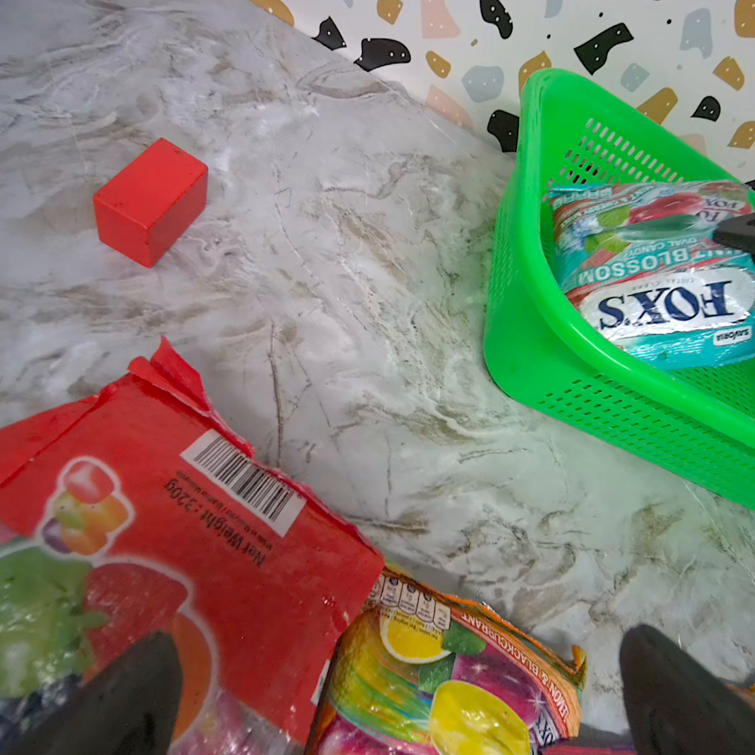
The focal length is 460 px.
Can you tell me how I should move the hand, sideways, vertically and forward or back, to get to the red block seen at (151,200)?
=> 12.2 cm left, 6.6 cm up and 17.9 cm forward to reach the red block seen at (151,200).
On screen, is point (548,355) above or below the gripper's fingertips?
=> Point (548,355) appears above the gripper's fingertips in the image.
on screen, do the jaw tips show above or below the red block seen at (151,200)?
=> In the frame, the jaw tips are below the red block seen at (151,200).
